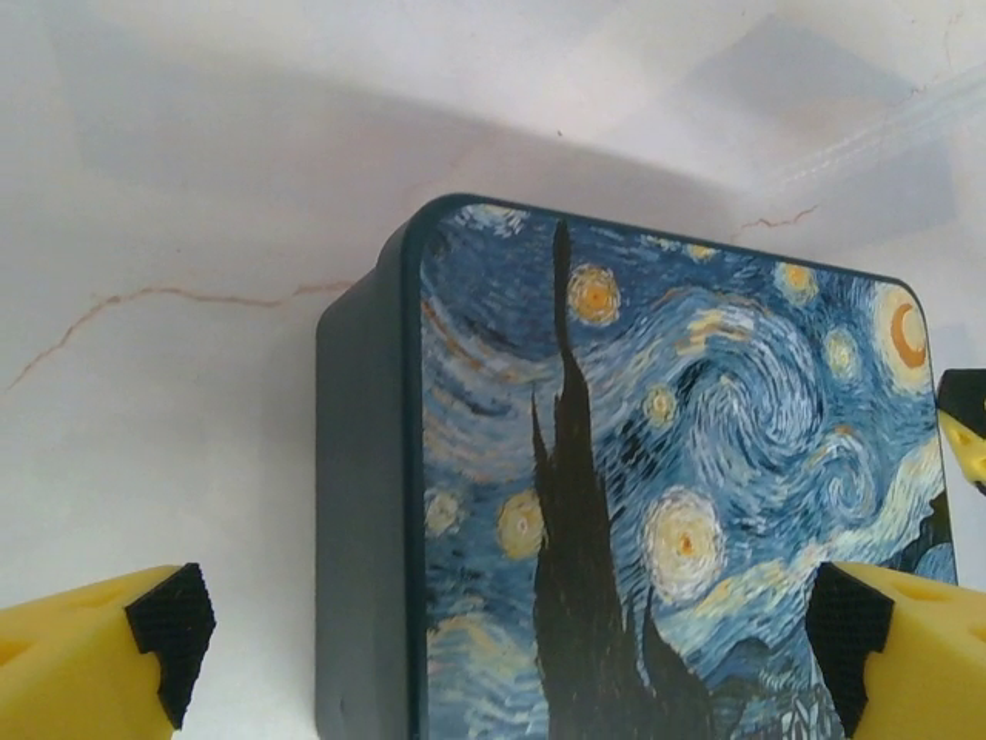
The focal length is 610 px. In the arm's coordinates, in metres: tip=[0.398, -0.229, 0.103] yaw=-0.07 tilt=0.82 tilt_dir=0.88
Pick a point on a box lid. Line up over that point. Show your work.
Box lid: pixel (663, 494)
Spot straight below the gripper: (474, 586)
Offset right in the image ≈ 0.043 m
Offset up in the image ≈ 0.014 m
Image right, in the arm's axes = (cos(yaw), sin(yaw)) = (cos(-0.07), sin(-0.07)) = (0.998, -0.070)
Image up, in the arm's axes = (-sin(yaw), cos(yaw)) = (0.070, 0.998)
Move = offset right · image right + offset up · image up = 0.043 · (0.998, -0.070) + 0.014 · (0.070, 0.998) = (0.044, 0.011) m
Target = tip + move = (0.398, -0.229) + (0.044, 0.011) = (0.442, -0.218) m
Length of the move = √(0.044² + 0.011²) = 0.045 m
Lined up already (within 0.02 m)? 0.045 ≥ 0.02, so no
